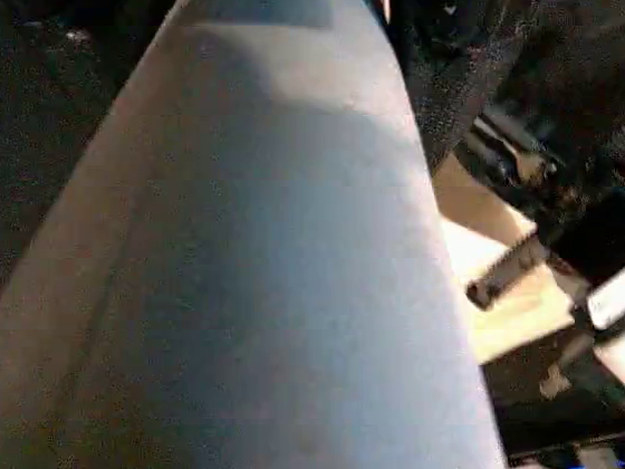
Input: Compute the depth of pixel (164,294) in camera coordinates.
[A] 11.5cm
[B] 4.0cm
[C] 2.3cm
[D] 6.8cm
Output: B
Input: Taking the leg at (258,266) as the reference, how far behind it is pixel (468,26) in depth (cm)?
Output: 2.3cm
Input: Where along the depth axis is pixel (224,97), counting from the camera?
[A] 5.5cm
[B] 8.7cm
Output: A
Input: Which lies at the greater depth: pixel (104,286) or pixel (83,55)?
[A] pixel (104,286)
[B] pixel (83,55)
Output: B
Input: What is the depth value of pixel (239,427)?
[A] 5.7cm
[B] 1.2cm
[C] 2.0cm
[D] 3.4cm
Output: D
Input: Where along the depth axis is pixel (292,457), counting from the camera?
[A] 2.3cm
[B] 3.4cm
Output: B
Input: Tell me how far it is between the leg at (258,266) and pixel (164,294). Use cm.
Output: 0.9cm
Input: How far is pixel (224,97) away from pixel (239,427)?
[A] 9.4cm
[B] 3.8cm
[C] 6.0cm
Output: B
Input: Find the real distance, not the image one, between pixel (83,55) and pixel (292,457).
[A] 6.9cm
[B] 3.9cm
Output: A
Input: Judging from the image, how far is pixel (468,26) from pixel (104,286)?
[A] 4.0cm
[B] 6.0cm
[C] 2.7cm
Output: B
